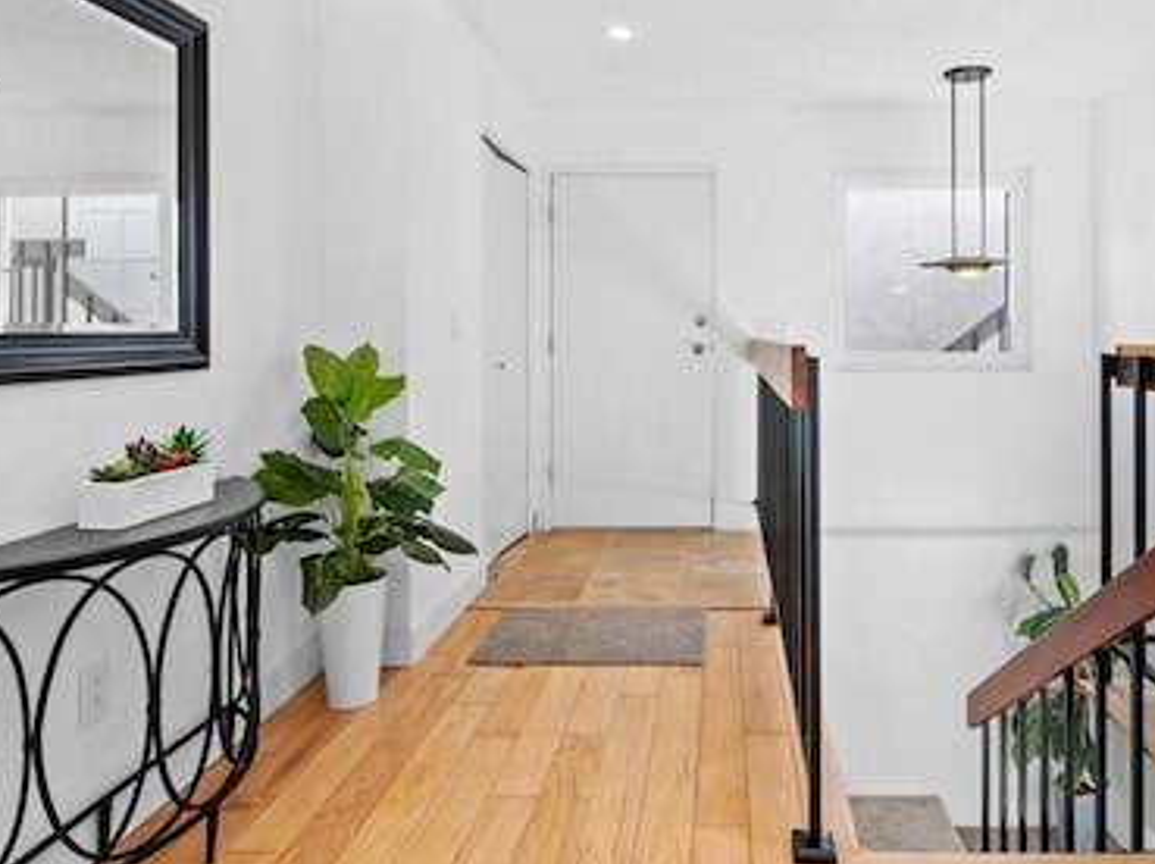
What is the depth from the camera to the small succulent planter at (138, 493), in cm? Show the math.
Opposite edges: (77, 509), (215, 488)
Real size across the view ~ 26.3 cm
Size in pixels = sqrt((215 - 77)**2 + (509 - 488)**2) = 140 px
Focal length ~ 1020 px
Distance from the camera = focal length * real size / size in pixels = 1020 * 26.3 / 140 = 191.6 cm
